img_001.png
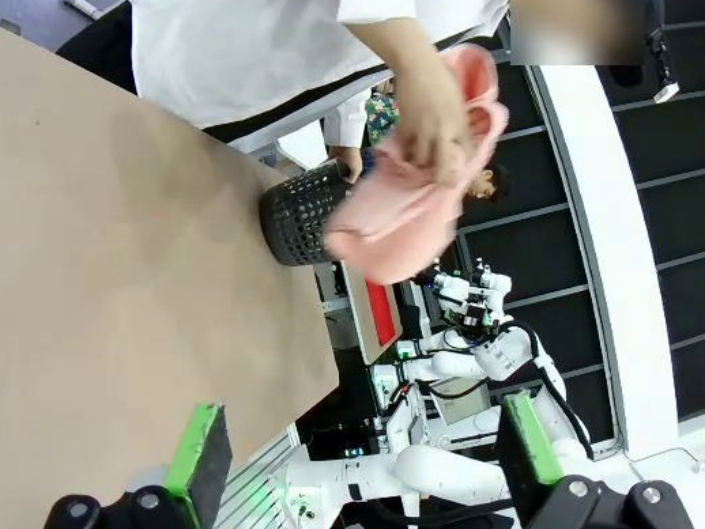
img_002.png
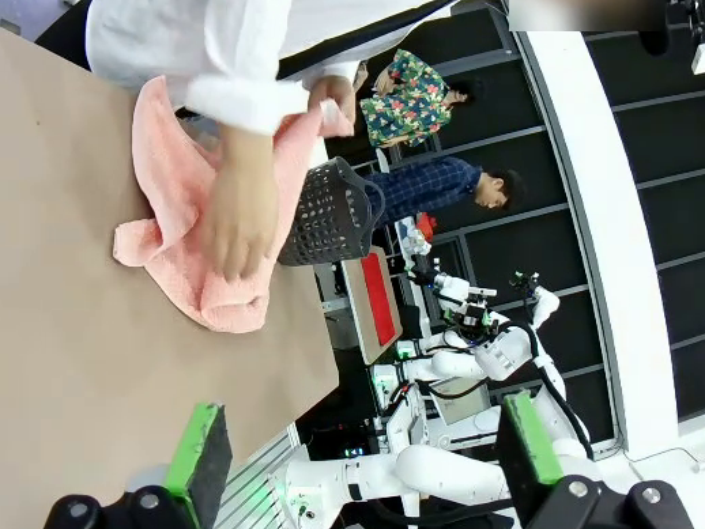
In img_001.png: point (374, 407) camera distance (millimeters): 2168
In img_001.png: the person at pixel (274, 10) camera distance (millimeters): 693
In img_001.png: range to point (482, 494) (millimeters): 974
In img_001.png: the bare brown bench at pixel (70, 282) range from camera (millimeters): 481
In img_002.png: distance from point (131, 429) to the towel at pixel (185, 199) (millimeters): 360
